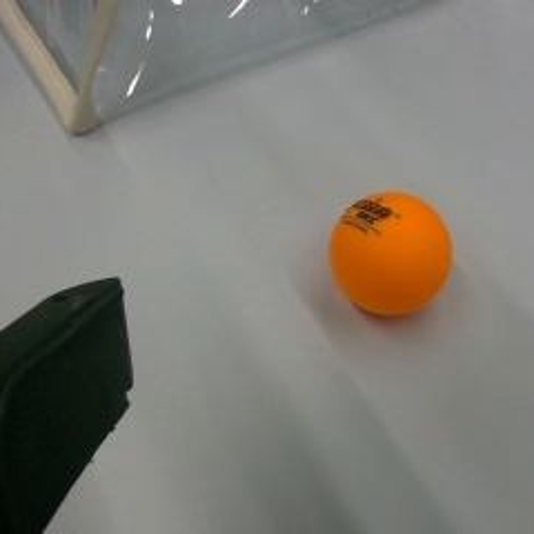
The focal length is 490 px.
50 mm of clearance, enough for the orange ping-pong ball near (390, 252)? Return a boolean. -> True
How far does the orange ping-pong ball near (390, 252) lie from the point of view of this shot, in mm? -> 140
